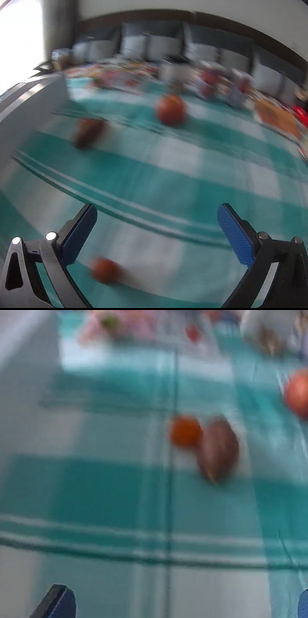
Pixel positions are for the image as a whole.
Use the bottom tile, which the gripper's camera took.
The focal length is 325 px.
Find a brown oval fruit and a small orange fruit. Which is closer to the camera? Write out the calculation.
Brown oval fruit: at (219, 456), depth ~ 27.8 cm
Small orange fruit: at (185, 431), depth ~ 30.7 cm
Compare the depths: 27.8 < 30.7
Closer to the camera: brown oval fruit
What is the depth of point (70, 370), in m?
0.378
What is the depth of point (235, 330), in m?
0.530
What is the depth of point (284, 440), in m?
0.348
